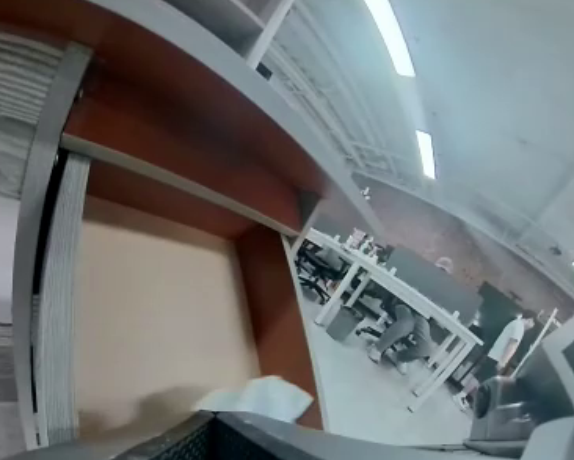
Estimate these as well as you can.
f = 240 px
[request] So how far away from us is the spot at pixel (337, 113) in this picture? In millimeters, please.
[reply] 4002 millimeters
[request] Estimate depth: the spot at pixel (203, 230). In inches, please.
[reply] 9 inches
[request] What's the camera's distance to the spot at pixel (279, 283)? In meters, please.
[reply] 0.21 meters
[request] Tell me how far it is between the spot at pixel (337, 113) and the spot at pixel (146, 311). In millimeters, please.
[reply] 4445 millimeters
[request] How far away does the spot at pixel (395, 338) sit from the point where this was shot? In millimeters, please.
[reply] 2188 millimeters
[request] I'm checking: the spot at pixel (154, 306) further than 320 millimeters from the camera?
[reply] No
